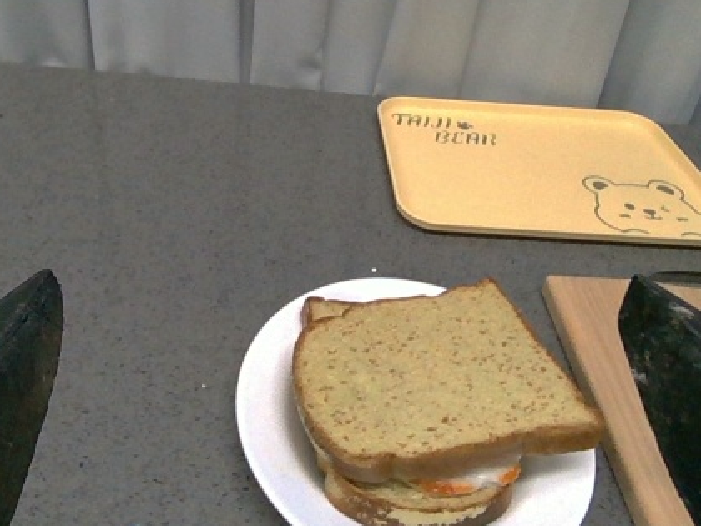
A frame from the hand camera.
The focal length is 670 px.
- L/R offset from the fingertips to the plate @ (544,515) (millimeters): right 126
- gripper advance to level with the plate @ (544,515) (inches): 5
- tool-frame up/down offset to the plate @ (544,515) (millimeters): down 243
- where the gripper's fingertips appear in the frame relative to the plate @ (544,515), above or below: above
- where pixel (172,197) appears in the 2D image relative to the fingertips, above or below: above
